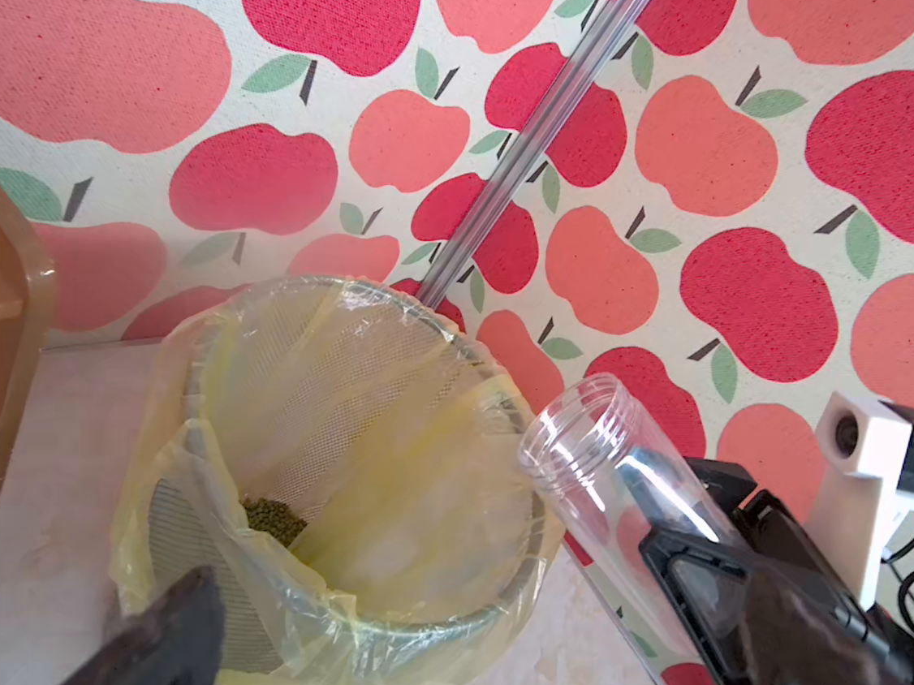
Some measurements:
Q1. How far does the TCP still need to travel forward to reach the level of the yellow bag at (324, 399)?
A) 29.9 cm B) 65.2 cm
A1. A

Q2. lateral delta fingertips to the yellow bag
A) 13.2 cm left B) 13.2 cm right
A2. A

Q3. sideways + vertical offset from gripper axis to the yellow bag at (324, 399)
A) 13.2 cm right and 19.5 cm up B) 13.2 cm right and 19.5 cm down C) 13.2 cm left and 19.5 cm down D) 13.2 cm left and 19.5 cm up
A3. C

